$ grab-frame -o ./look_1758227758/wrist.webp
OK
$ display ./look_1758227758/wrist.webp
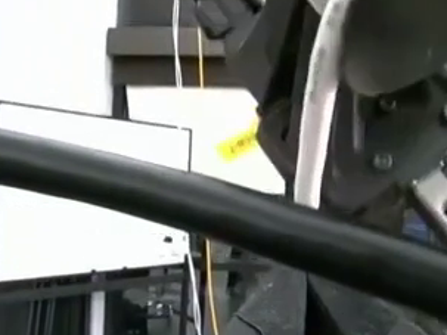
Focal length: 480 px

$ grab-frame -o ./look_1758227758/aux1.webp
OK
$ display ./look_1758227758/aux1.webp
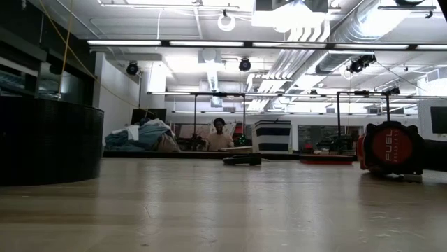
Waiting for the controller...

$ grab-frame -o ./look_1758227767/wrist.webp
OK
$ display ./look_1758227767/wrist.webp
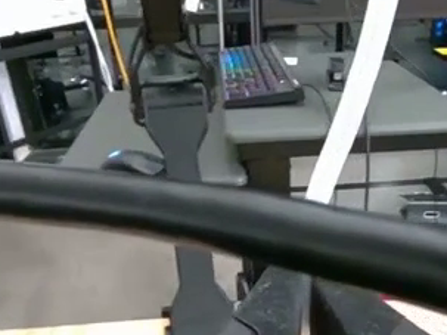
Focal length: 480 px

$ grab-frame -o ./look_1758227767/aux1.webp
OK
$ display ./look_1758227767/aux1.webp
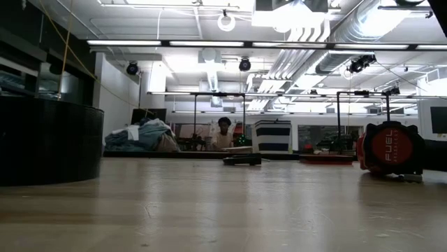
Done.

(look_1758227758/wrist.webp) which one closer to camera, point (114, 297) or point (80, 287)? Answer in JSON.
{"result": "point (80, 287)"}
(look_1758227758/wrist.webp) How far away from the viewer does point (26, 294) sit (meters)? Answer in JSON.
{"result_m": 2.45}
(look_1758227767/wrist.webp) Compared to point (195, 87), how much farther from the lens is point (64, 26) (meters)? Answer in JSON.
{"result_m": 2.32}
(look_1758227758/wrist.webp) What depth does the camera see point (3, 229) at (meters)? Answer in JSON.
{"result_m": 2.36}
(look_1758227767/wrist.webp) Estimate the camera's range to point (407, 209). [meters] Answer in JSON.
{"result_m": 2.35}
